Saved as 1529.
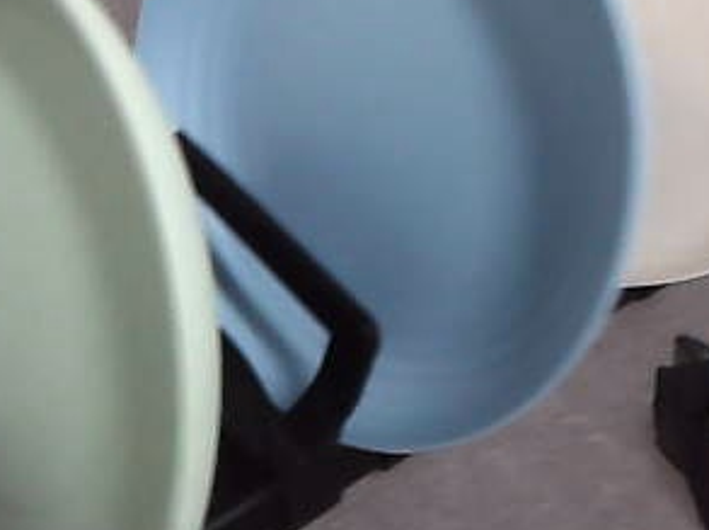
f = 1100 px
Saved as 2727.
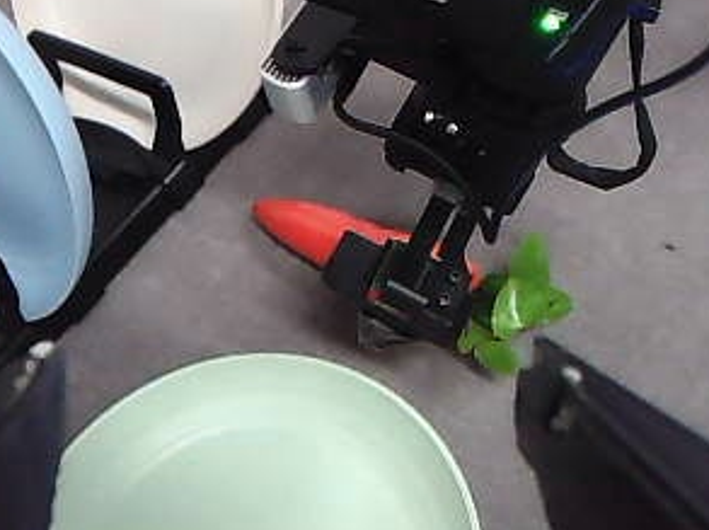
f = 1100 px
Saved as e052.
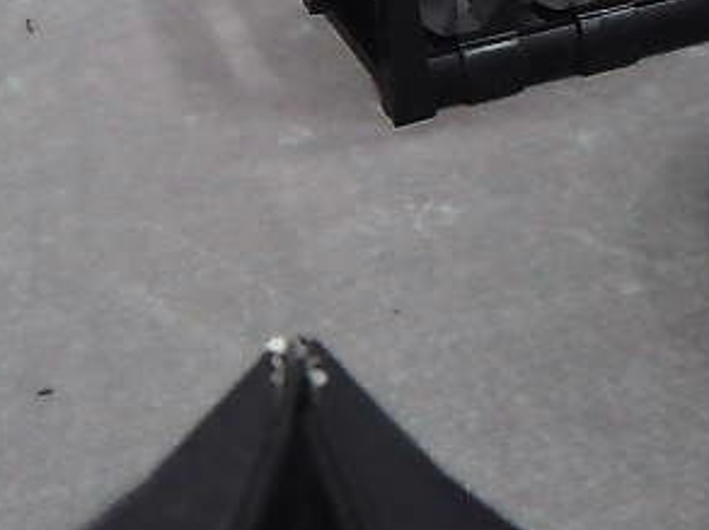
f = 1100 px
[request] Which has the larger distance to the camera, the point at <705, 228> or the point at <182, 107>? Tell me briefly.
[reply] Probably the point at <182, 107>.
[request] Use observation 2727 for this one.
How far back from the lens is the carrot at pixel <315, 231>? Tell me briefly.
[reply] Somewhere near 57.6 cm.
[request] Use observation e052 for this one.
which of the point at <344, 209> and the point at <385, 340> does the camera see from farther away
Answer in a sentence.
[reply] The point at <344, 209> is the more distant one.
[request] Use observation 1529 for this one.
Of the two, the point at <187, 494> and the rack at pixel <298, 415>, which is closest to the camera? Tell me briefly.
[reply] The point at <187, 494>, I think.
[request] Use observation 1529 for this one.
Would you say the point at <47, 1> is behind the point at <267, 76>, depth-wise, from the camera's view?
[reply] no
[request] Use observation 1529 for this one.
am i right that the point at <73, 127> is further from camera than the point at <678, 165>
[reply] no
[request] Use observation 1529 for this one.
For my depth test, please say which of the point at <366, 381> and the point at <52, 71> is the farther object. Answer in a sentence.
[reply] The point at <366, 381> is more distant.
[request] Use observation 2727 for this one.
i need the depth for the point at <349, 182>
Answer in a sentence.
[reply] I'd estimate 62.1 cm.
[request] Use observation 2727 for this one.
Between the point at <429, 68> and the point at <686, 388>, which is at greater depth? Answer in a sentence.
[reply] The point at <686, 388> is farther.
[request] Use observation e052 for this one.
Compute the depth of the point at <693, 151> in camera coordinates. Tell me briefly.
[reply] Depth: 37.0 cm.
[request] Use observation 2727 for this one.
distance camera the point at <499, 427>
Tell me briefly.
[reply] About 52.0 cm.
